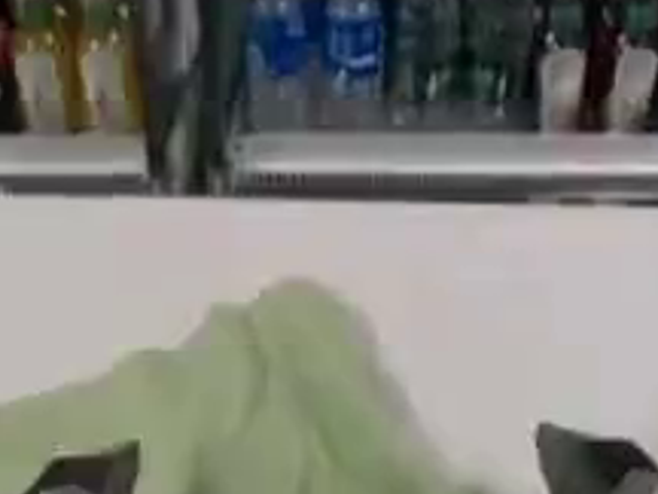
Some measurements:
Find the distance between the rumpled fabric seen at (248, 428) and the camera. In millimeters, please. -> 252 mm
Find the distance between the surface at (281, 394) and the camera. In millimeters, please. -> 261 mm
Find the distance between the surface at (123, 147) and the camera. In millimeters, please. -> 1091 mm
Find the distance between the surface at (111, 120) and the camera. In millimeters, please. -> 1105 mm
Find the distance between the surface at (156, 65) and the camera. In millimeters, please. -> 989 mm
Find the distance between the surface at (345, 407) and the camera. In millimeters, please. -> 256 mm
